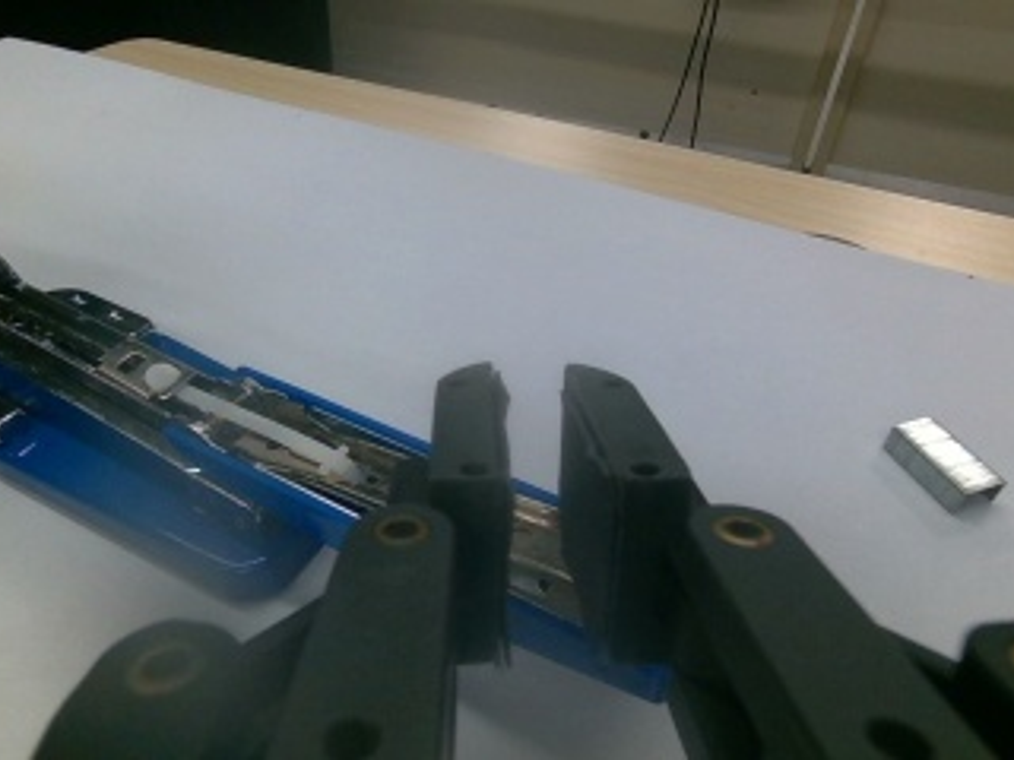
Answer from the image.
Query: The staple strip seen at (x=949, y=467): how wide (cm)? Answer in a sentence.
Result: To grasp the staple strip seen at (x=949, y=467), the gripper must open about 1.5 cm.
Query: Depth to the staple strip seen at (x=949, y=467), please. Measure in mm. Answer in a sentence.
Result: Along the camera's viewing axis, the staple strip seen at (x=949, y=467) is 168 mm out.
